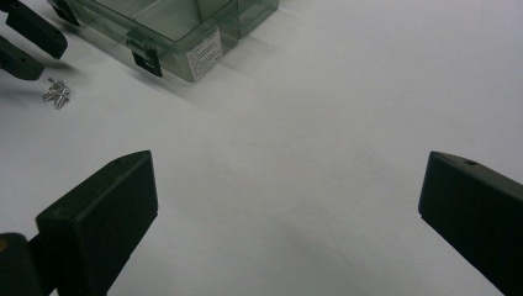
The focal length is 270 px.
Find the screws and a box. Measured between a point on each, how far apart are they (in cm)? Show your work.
Screws: pixel (54, 94), depth ≈ 21.3 cm
Box: pixel (179, 25), depth ≈ 22.9 cm
Difference across the image ≈ 11.4 cm
Depth difference = 22.9 − 21.3 = 1.6 cm
Distance = √(difference across the image² + depth difference²) = √(11.4² + 1.6²) = 11.5 cm
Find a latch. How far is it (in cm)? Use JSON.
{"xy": [147, 63], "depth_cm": 20.5}
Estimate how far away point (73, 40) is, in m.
0.249
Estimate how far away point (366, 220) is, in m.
0.157
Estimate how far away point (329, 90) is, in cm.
20.8
